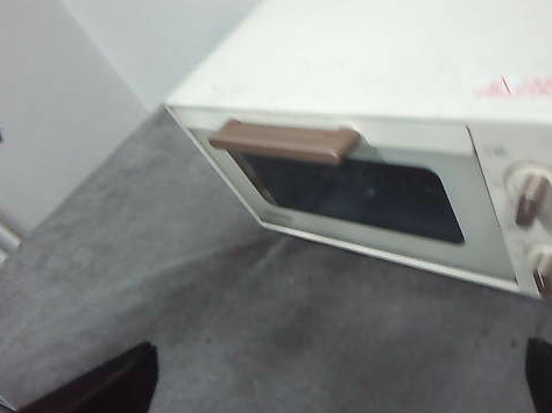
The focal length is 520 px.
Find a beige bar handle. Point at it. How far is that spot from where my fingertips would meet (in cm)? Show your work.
Where the fingertips would meet: pixel (345, 357), depth ≈ 12.3 cm
Beige bar handle: pixel (302, 144), depth ≈ 36.2 cm
Ahead = object depth − fingertip depth = 36.2 − 12.3 = 23.9 cm
Right of the fingertips ≈ -2.8 cm
Down from the fingertips ≈ -8.9 cm
Distance = √(ahead² + right² + down²) = √(23.9² + (-2.8)² + (-8.9)²) = 25.7 cm
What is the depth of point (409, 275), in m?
0.495
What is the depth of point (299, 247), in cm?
58.3
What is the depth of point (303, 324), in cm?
50.9
